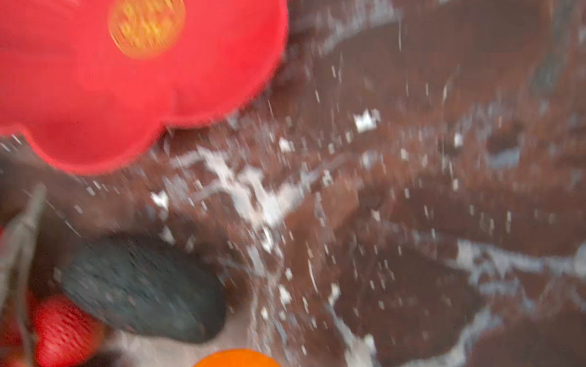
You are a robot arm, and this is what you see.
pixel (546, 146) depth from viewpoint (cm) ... 20.2
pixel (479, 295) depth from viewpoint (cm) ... 18.3
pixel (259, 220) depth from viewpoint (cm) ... 19.2
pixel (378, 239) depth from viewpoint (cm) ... 18.9
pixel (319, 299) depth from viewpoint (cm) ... 18.1
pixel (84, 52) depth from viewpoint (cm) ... 22.0
